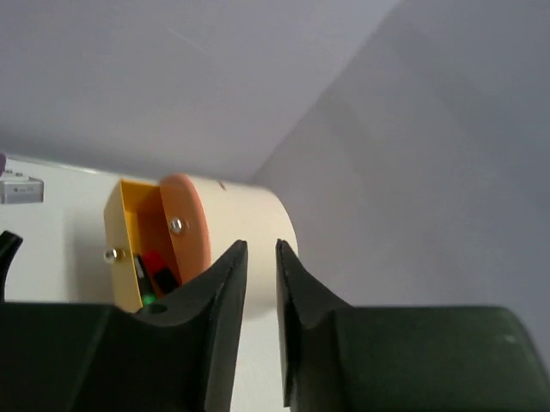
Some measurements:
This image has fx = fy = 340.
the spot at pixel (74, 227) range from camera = 59.4 centimetres
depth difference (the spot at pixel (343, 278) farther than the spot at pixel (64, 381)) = 64.6 centimetres
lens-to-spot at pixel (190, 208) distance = 45.9 centimetres
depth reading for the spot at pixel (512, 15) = 50.7 centimetres
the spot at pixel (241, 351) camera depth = 64.1 centimetres
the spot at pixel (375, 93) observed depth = 67.8 centimetres
